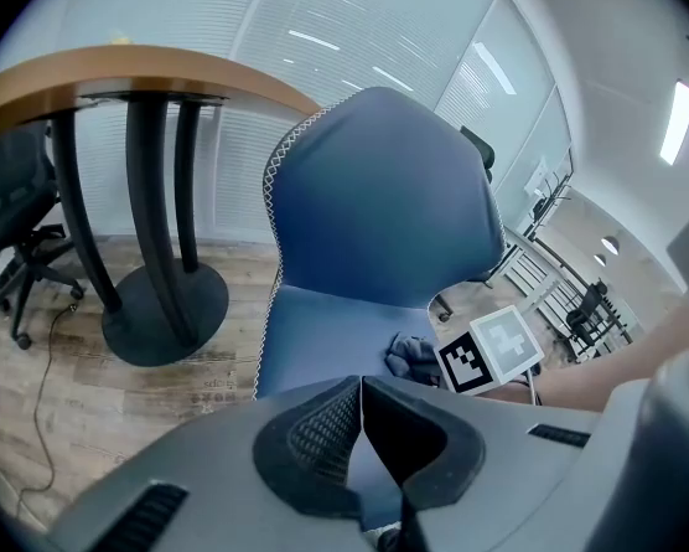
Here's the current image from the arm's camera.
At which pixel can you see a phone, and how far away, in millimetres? Not in view.
Camera-to-spot at pixel (x=338, y=216) range? Report lengths in millimetres. A rough figure will do. Digits only. 270
How far does the seat located at (x=320, y=335) lie from the point of view of this shot? Report lengths in millimetres. A rough figure will do. Digits only. 305
